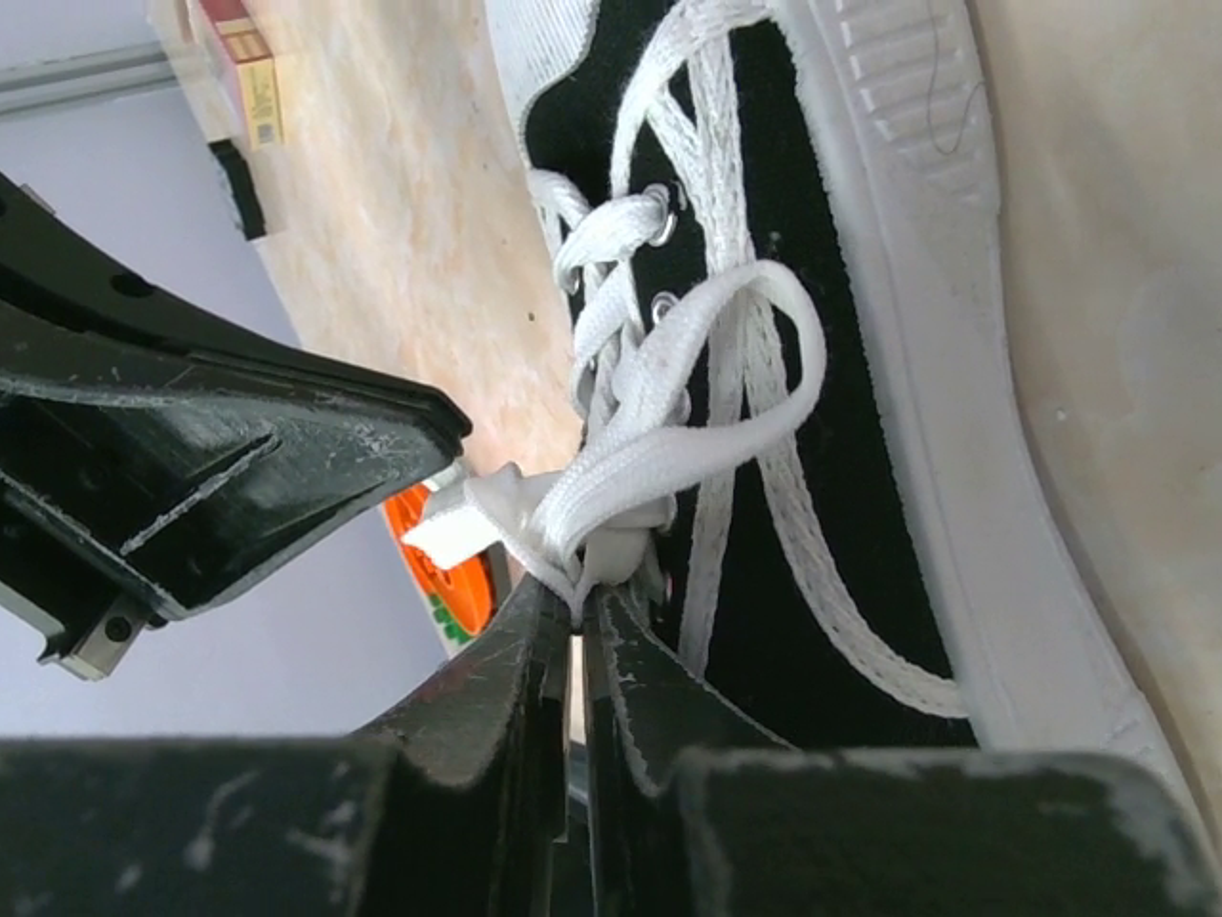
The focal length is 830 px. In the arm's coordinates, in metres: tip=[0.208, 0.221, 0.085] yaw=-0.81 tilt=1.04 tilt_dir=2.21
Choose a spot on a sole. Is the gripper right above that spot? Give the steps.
Sole: at (884, 52)
Where the gripper would land: (869, 441)
Error right in the image ≈ 0.001 m
Error up in the image ≈ 0.082 m
Image right, in the arm's axes = (cos(yaw), sin(yaw)) = (cos(-0.81), sin(-0.81)) = (0.689, -0.724)
Image up, in the arm's axes = (-sin(yaw), cos(yaw)) = (0.724, 0.689)
Move = error right * image right + error up * image up = 0.001 * (0.689, -0.724) + 0.082 * (0.724, 0.689) = (0.060, 0.056) m
New position = tip + move = (0.208, 0.221) + (0.060, 0.056) = (0.268, 0.277) m
Distance to move = sqrt(0.060^2 + 0.056^2) = 0.082 m
Lined up (within 0.02 m)? 0.082 >= 0.02, so no
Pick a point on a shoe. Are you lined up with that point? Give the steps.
Shoe: at (755, 138)
Where the gripper would land: (869, 441)
Error right in the image ≈ 0.000 m
Error up in the image ≈ 0.074 m
Image right, in the arm's axes = (cos(yaw), sin(yaw)) = (cos(-0.81), sin(-0.81)) = (0.689, -0.724)
Image up, in the arm's axes = (-sin(yaw), cos(yaw)) = (0.724, 0.689)
Move = error right * image right + error up * image up = 0.000 * (0.689, -0.724) + 0.074 * (0.724, 0.689) = (0.054, 0.051) m
New position = tip + move = (0.208, 0.221) + (0.054, 0.051) = (0.262, 0.272) m
Distance to move = sqrt(0.054^2 + 0.051^2) = 0.074 m
Lined up (within 0.02 m)? 0.074 >= 0.02, so no
